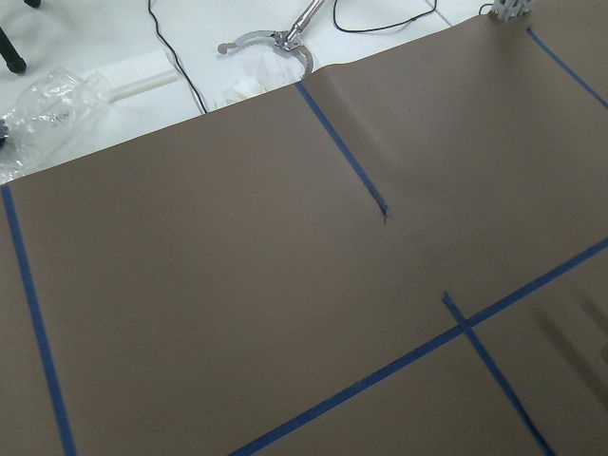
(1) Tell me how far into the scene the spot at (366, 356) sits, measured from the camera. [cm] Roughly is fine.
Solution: Approx. 46 cm.
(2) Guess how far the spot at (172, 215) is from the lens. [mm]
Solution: Approx. 528 mm.
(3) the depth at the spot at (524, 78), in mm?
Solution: Approx. 673 mm.
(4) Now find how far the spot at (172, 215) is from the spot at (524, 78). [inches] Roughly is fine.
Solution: Approx. 22 in.
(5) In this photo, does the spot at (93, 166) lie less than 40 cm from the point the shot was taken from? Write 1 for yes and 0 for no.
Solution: 0
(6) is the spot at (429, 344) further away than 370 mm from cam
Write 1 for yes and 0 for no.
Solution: 1
